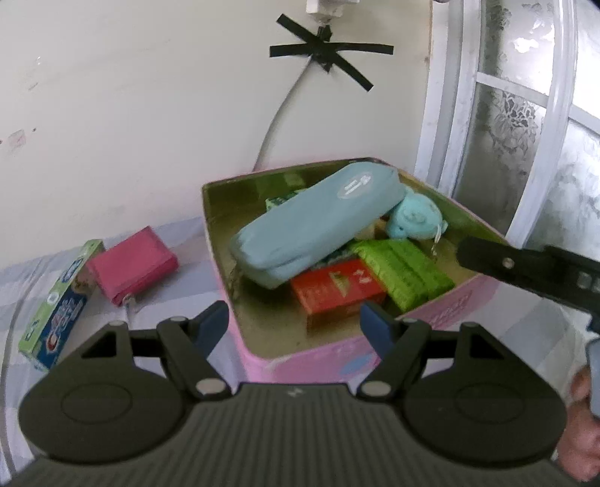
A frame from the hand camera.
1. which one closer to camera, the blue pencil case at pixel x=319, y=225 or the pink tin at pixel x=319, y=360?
pink tin
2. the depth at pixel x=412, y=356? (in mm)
72
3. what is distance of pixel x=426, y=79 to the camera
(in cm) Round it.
46
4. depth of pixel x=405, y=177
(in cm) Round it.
40
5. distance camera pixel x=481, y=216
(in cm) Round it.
49
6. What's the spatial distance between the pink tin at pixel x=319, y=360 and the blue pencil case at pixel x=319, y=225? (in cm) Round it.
15
